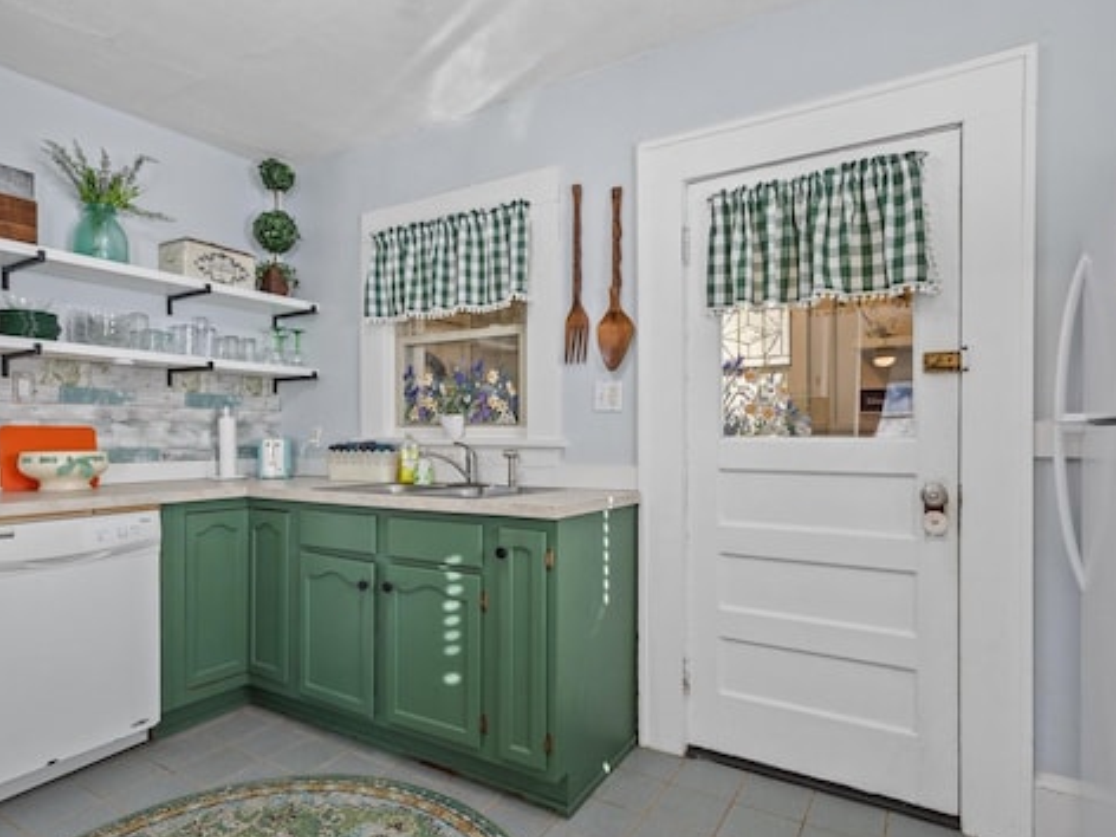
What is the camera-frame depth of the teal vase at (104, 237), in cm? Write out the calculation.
Edge pixels: (100, 204), (101, 259)
Physical span parallel to the image plane ≈ 22.5 cm
Span in the image = √((101 - 100)² + (259 - 204)²) = 55 px
Focal length ≈ 680 px
Distance from the camera = focal length × physical span / span in the image = 680 × 22.5 / 55 = 278.2 cm
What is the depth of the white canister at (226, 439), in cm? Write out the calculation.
Edge pixels: (227, 407), (226, 479)
Physical span parallel to the image plane ≈ 34.3 cm
Span in the image = √((227 - 226)² + (479 - 407)²) = 72 px
Distance from the camera = focal length × physical span / span in the image = 680 × 34.3 / 72 = 323.9 cm
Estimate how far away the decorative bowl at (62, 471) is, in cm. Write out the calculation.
Edge pixels: (16, 466), (108, 465)
Physical span parallel to the image plane ≈ 34.5 cm
Span in the image = √((108 - 16)² + (466 - 465)²) = 92 px
Distance from the camera = focal length × physical span / span in the image = 680 × 34.5 / 92 = 255.0 cm
